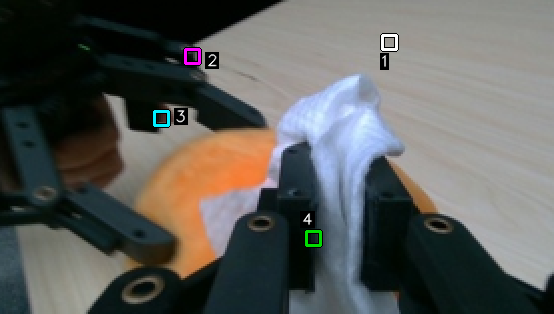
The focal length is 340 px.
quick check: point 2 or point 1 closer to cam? Point 2.
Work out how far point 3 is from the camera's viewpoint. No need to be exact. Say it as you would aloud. One hundred ninety-five millimetres.
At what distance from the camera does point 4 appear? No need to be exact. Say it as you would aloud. Seventy-seven millimetres.
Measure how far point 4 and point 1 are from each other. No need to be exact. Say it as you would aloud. Three hundred sixty-four millimetres.
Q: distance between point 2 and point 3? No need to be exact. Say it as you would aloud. Forty millimetres.
